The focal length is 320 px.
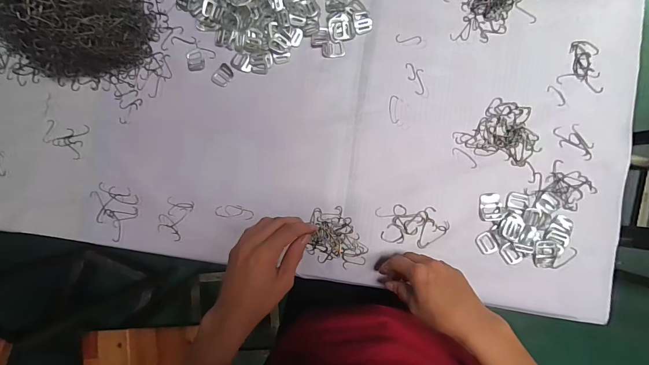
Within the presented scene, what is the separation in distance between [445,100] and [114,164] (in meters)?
0.50

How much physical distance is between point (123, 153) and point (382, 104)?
396 millimetres

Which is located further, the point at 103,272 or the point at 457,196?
the point at 103,272

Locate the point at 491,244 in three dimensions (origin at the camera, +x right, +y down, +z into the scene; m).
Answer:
(0.236, 0.087, 0.458)

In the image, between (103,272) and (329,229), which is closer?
(329,229)

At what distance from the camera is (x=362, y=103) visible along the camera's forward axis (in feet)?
1.57

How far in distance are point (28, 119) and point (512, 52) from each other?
743mm

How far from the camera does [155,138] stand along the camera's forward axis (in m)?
0.49

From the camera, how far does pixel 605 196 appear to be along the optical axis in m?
0.46

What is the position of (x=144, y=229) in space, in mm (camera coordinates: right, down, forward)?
(-268, 70, 483)

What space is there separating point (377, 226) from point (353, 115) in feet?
0.55

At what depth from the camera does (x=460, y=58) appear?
47.9 centimetres

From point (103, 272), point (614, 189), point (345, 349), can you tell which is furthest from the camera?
point (103, 272)

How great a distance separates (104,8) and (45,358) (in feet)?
3.11

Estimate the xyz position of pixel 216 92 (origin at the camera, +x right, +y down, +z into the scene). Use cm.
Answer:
(-16.4, -13.6, 48.9)

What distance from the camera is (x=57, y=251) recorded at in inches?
41.10

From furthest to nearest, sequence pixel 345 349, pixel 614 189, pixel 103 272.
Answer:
pixel 103 272 → pixel 614 189 → pixel 345 349

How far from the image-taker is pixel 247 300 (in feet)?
0.99

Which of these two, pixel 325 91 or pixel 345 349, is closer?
pixel 345 349

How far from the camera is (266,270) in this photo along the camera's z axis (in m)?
0.32

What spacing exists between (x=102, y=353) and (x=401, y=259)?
64.7 centimetres

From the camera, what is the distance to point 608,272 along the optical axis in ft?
1.48

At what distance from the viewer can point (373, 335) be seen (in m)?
0.38
